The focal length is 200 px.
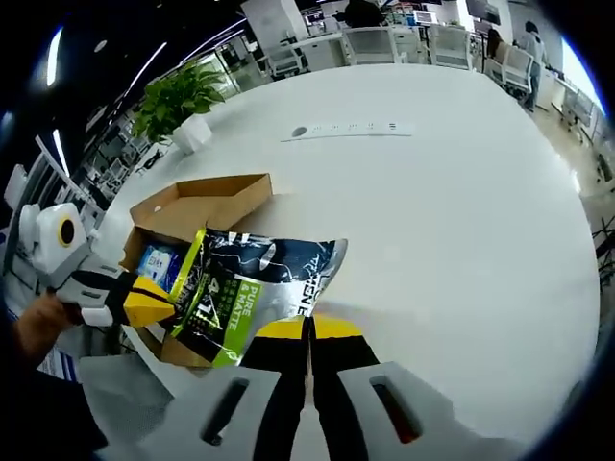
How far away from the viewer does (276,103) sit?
2.021 ft

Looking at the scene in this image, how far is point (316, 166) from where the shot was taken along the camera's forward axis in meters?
0.35

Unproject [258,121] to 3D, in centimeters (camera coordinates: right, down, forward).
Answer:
(-16.0, -33.7, 56.8)

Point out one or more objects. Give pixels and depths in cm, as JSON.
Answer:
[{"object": "bench", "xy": [452, 230], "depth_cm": 21.2}, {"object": "long cover strip", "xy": [351, 128], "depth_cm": 38.7}, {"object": "shoe box", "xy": [197, 206], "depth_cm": 34.4}]

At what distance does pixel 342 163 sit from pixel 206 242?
0.833 feet

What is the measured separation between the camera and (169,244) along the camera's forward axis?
299 millimetres

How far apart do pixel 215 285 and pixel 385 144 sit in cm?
34.5

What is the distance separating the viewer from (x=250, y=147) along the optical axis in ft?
1.58

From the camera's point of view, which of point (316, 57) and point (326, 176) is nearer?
point (326, 176)

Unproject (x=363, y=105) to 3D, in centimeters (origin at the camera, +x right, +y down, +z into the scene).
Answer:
(14.0, -30.9, 43.1)

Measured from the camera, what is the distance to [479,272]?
0.17 metres

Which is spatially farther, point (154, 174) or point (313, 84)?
point (154, 174)

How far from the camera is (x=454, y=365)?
0.438 feet

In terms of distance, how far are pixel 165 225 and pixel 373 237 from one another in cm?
33.9

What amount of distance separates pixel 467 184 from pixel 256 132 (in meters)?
0.53

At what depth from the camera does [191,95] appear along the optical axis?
48.5 centimetres

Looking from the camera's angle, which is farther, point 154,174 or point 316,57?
point 316,57

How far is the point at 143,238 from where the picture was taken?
0.35 m
